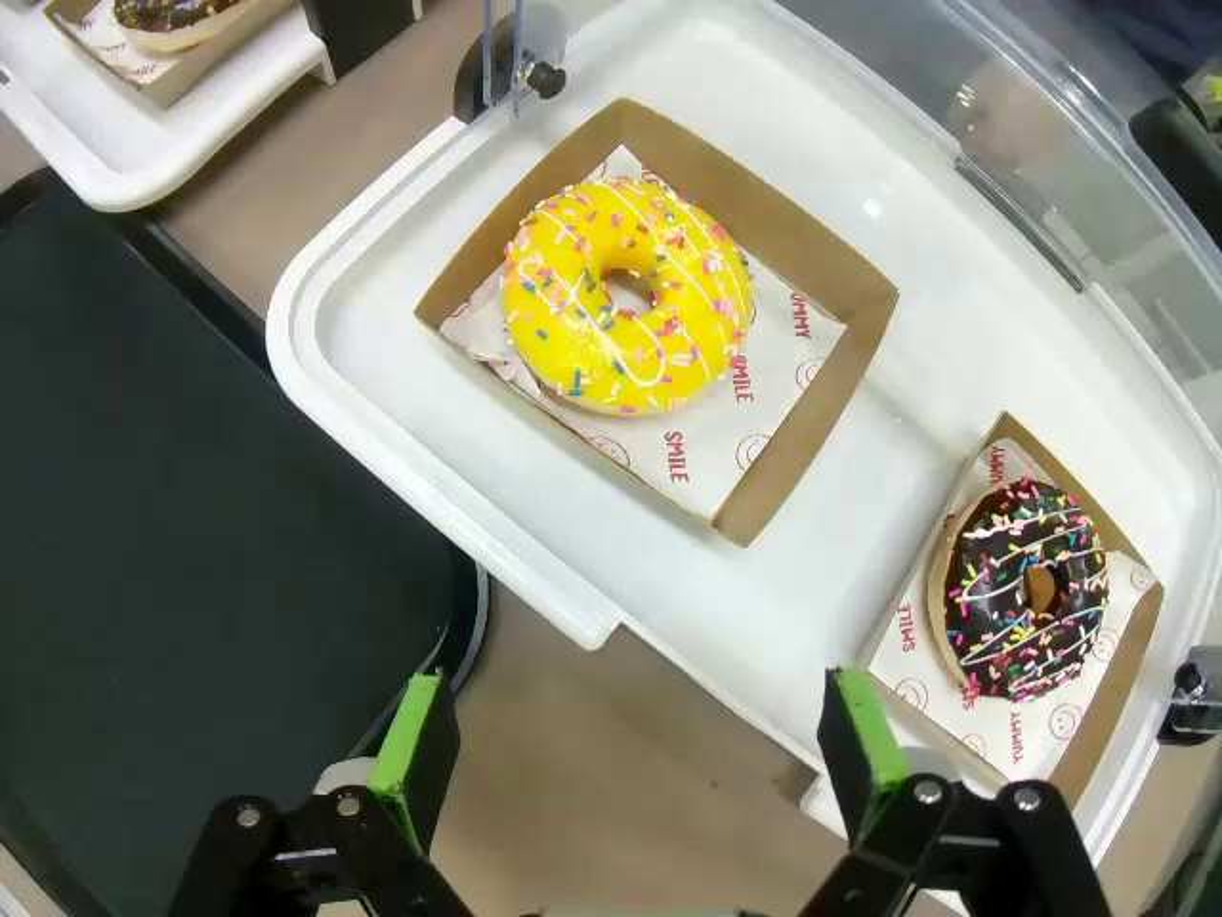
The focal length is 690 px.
Query: Give three numbers, x, y, z, in millimeters: the position of the yellow donut relative to the camera, with axes x right, y up, z backward.
Result: [2, 38, -231]
